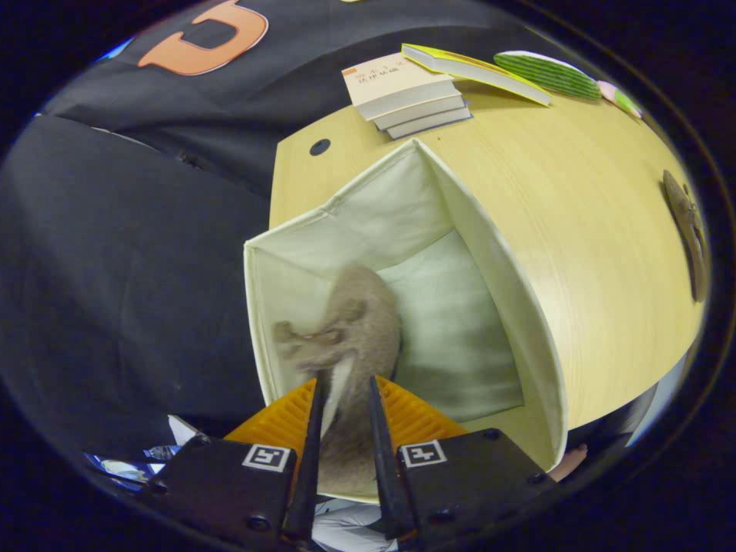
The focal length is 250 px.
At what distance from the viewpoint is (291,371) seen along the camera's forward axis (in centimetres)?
19.0

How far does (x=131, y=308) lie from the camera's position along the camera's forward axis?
0.46 m

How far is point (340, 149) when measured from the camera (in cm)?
44.8

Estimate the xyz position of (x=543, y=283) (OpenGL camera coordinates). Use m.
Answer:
(0.210, -0.007, -0.247)

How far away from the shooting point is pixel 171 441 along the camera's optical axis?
1.509 ft

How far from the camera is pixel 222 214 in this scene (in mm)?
715

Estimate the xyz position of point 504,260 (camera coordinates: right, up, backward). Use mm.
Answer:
(80, 11, -132)

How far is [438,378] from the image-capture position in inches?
10.22

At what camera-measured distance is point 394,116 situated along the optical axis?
0.32 meters

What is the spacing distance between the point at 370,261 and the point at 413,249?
5.4cm

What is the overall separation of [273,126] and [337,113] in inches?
8.02

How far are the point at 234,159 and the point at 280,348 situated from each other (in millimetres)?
767

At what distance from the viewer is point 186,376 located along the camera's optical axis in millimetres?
584

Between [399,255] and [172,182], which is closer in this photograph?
[399,255]

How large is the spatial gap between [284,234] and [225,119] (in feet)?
2.02

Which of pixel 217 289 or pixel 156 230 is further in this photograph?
pixel 217 289

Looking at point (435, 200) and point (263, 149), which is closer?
point (435, 200)
